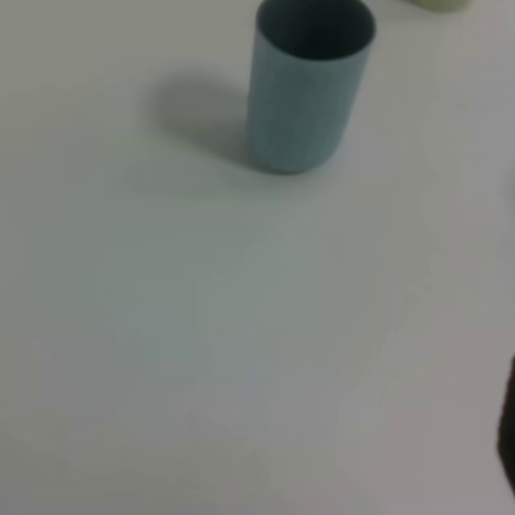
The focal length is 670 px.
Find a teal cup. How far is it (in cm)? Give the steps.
Pixel: (315, 31)
Edges: (252, 73), (358, 84)
Apparent size = sqrt((358 - 252)**2 + (84 - 73)**2) = 107 px
True size ~ 6.0 cm
Distance from the camera = focal length * true size / apparent size = 670 * 6.0 / 107 = 37.6 cm
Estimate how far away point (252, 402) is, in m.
0.326
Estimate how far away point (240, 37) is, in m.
0.512
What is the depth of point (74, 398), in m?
0.327
